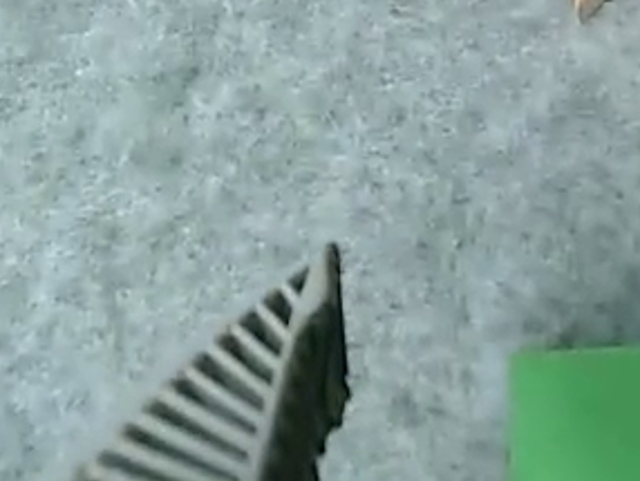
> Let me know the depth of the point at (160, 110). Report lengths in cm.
21.7 centimeters.
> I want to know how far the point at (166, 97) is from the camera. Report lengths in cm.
21.8 centimeters.
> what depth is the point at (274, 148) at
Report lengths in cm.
20.5 centimeters.
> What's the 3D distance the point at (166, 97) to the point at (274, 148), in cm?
2.9 centimeters.
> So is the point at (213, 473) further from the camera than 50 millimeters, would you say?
Yes.
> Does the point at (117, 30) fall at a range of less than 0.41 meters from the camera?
Yes.
